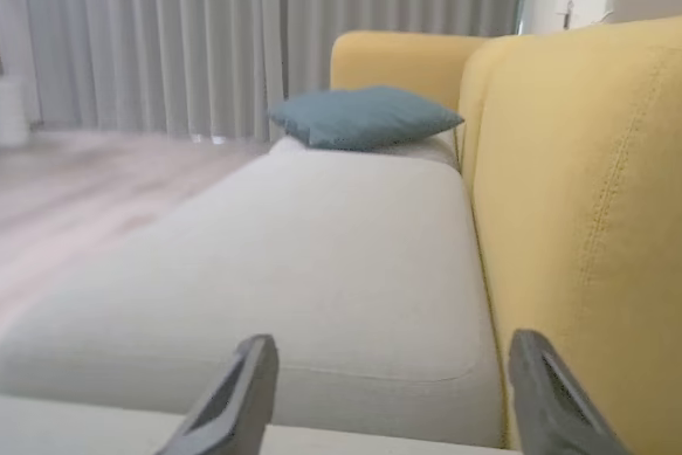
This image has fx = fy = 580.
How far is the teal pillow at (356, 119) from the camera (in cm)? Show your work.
Real span ≈ 50.6 cm
Opposite edges: (281, 126), (452, 111)
Apparent span = √((452 - 281)² + (126 - 111)²) = 172 px
Distance = focal length · real span / apparent span = 580 · 50.6 / 172 = 170.6 cm
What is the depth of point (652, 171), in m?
0.43
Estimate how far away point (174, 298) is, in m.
0.65
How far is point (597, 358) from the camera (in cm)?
48.7
